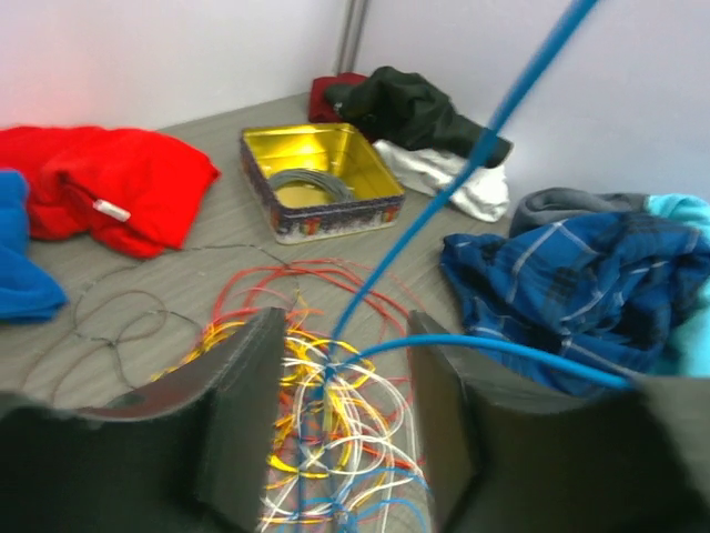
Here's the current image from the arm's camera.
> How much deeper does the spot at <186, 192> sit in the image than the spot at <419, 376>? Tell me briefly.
About 365 mm.
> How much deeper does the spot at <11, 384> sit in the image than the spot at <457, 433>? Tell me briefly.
About 254 mm.
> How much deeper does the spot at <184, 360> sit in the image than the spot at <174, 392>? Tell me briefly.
About 304 mm.
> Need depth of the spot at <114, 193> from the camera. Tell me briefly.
About 429 mm.
